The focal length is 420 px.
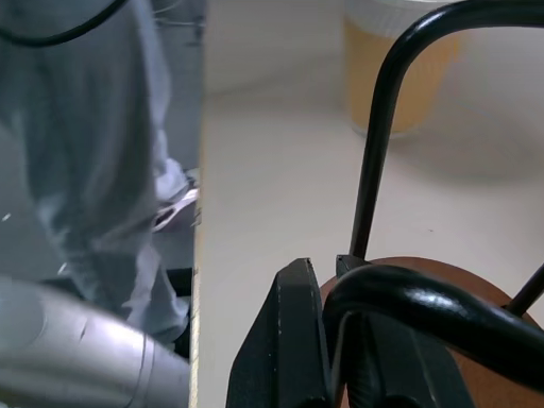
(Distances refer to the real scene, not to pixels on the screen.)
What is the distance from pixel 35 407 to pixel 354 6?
35.2 cm

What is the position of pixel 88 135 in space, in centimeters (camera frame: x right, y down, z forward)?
(-23.1, -8.6, 53.3)

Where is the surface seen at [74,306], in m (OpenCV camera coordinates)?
(-0.164, 0.086, 0.348)

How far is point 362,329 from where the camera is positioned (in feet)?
0.227

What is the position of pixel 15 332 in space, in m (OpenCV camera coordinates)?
(-0.186, 0.093, 0.302)

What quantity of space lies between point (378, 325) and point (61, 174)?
58.0 centimetres

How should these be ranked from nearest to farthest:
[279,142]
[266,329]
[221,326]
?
[266,329] < [221,326] < [279,142]

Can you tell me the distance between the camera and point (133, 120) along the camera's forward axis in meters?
0.565

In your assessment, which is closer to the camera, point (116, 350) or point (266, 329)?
point (266, 329)

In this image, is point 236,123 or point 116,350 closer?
point 236,123

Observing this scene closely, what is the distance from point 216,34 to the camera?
1.098ft

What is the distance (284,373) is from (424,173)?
0.195m

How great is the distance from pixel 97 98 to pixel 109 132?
0.157 ft

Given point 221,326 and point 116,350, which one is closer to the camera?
point 221,326

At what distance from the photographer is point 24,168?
0.556m

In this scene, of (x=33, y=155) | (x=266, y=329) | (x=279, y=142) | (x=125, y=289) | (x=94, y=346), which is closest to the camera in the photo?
(x=266, y=329)

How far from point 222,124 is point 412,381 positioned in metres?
0.224

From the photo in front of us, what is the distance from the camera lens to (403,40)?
0.080m

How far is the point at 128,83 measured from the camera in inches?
21.02

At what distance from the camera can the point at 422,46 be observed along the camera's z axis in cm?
8.0

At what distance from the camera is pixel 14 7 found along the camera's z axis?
16.17 inches

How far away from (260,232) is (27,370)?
0.221 metres

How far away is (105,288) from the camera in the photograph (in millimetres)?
733
